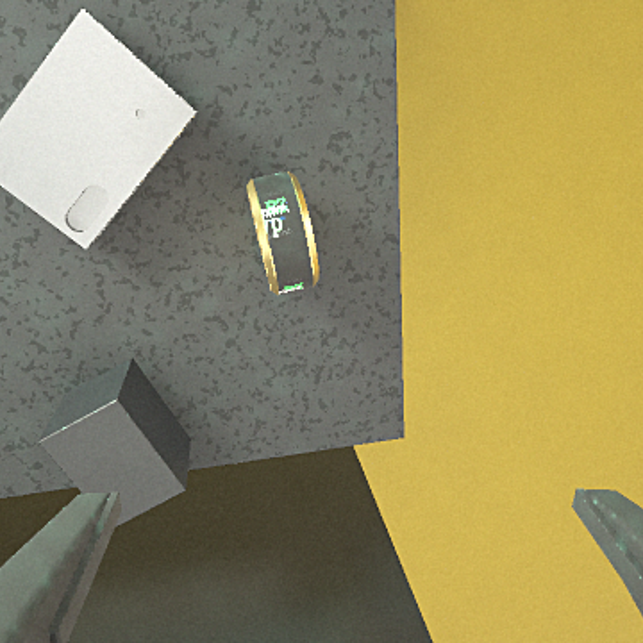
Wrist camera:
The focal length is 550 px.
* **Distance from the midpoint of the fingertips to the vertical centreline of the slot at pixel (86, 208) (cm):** 11.8 cm
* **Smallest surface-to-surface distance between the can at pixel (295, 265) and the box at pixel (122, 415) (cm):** 13.3 cm
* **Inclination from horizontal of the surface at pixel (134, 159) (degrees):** 0°
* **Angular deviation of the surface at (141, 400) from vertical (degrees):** 0°
